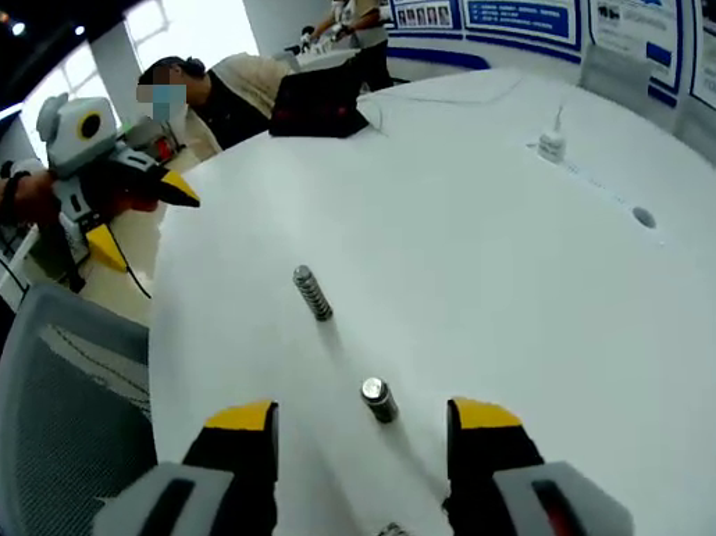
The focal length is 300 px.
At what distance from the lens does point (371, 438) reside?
0.173m

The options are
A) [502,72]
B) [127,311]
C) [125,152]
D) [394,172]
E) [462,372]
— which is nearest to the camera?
[462,372]

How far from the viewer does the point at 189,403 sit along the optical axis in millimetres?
211

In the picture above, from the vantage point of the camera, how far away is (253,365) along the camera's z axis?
228mm

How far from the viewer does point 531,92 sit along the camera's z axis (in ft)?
1.847

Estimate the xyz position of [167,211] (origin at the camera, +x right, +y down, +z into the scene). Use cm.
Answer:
(-37.4, -10.9, 47.9)

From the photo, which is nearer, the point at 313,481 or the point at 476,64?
the point at 313,481

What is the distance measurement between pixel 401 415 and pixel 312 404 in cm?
6.5

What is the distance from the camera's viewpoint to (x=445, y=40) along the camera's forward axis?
86.17 inches

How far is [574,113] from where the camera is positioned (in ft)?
1.501

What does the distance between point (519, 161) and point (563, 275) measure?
0.686 feet

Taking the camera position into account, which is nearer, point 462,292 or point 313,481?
point 313,481

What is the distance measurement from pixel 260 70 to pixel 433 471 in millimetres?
1045

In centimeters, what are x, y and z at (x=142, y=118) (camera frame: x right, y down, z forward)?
(-305.2, -209.3, 288.4)

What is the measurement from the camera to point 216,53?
285.8 cm

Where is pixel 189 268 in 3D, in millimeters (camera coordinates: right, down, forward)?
(-219, 1, 336)

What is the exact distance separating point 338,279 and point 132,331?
0.258 meters

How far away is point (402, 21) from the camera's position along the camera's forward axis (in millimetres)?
2475

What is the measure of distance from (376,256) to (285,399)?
0.156m

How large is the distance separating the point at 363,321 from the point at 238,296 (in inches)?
5.42

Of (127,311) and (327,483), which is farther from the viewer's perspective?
(127,311)

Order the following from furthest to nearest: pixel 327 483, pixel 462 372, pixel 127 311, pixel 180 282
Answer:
pixel 127 311 > pixel 180 282 > pixel 462 372 > pixel 327 483

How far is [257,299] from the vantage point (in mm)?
278
